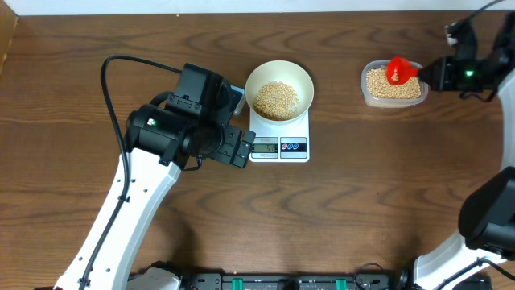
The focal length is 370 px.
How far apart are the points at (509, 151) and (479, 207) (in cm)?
8.7
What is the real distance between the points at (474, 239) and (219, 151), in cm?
39.2
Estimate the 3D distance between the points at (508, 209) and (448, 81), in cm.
32.4
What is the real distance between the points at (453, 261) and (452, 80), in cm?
33.5
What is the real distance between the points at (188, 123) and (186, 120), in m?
0.006
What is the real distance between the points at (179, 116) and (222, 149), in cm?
17.0
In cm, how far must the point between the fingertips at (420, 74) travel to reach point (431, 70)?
3.1
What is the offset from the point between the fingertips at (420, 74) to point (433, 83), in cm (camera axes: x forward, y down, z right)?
-8.7, 3.4, -1.4
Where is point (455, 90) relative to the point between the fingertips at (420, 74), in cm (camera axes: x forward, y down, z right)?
-8.7, 4.8, 3.0
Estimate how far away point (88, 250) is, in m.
0.400
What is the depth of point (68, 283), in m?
0.389
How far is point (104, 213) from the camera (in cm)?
41.2
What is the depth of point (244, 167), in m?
0.622
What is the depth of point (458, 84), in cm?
68.9
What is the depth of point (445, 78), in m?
0.692
